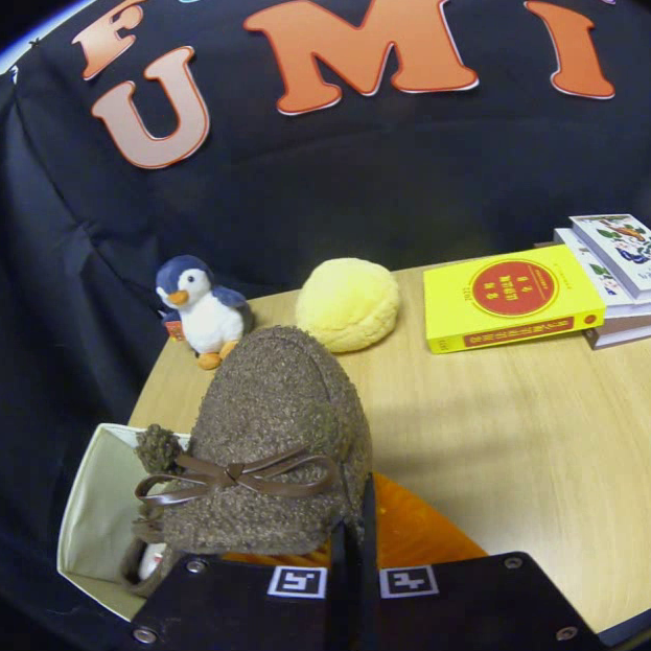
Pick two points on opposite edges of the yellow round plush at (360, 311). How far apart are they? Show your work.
Real span: about 15.9 cm
Edge pixels: (308, 277), (391, 332)
Span in pixels = sqrt((391 - 308)^2 + (332 - 277)^2) = 100 px
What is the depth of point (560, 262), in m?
0.472
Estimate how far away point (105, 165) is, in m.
0.570
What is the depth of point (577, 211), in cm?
55.1
